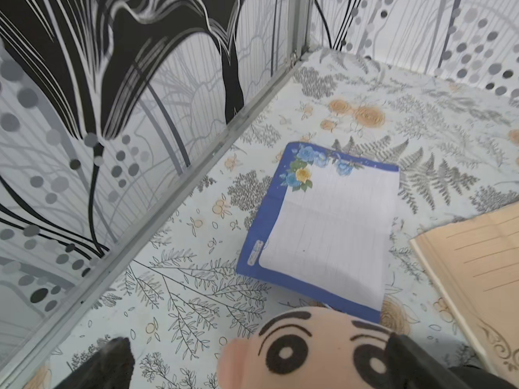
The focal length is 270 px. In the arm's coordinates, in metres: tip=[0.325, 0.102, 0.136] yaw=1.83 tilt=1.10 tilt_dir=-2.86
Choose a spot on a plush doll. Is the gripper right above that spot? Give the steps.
Plush doll: at (313, 385)
Spot straight below the gripper: (258, 366)
Offset right in the picture ≈ 0.027 m
Offset up in the picture ≈ -0.008 m
Picture right, in the arm's axes = (cos(yaw), sin(yaw)) = (cos(1.83), sin(1.83)) = (-0.256, 0.967)
Picture up, in the arm's axes = (-sin(yaw), cos(yaw)) = (-0.967, -0.256)
Move = offset right × picture right + offset up × picture up = 0.027 × (-0.256, 0.967) + (-0.008) × (-0.967, -0.256) = (0.001, 0.028) m
Goal = tip + move = (0.325, 0.102) + (0.001, 0.028) = (0.326, 0.130) m
Length of the move = √(0.001² + 0.028²) = 0.028 m
Lined up (within 0.02 m)? 0.028 ≥ 0.02, so no
